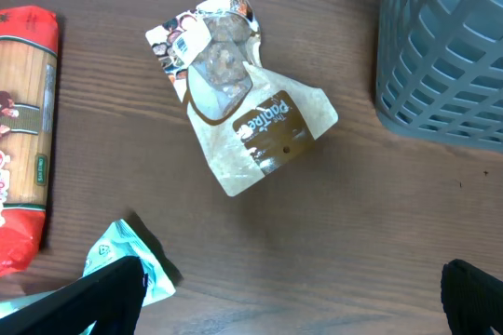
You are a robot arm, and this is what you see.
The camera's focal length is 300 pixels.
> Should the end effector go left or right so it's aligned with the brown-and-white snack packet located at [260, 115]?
left
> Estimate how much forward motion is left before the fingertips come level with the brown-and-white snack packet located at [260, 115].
~23.6cm
